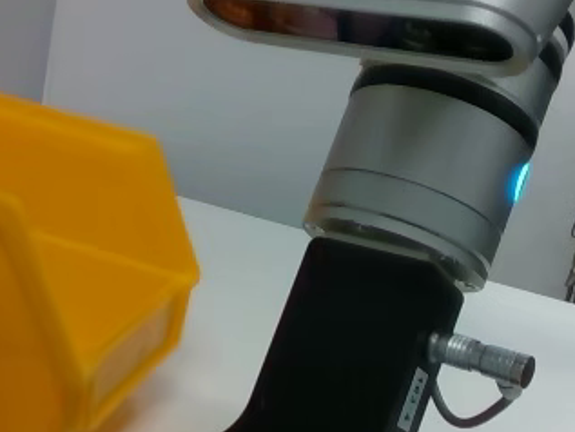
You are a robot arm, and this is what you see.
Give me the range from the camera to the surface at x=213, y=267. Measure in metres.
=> 0.735 m
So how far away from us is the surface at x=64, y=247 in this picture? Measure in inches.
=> 21.2 in
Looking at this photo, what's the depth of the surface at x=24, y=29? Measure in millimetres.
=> 847 mm
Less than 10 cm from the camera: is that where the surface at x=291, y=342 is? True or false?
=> false
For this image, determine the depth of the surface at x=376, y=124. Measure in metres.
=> 0.276 m
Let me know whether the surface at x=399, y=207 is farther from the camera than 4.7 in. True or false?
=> true
